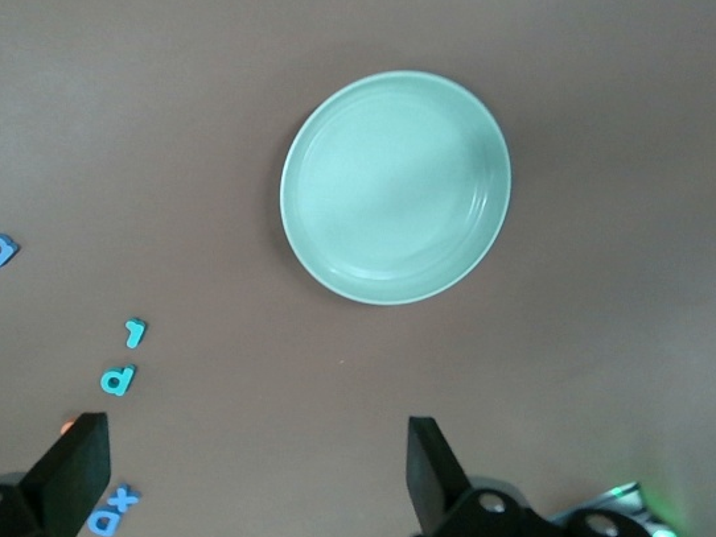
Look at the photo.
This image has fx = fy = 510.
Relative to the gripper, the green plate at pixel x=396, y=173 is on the right.
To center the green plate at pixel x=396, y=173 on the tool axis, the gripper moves 10 centimetres right and 9 centimetres up.
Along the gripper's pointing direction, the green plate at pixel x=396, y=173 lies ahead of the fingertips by 29 centimetres.
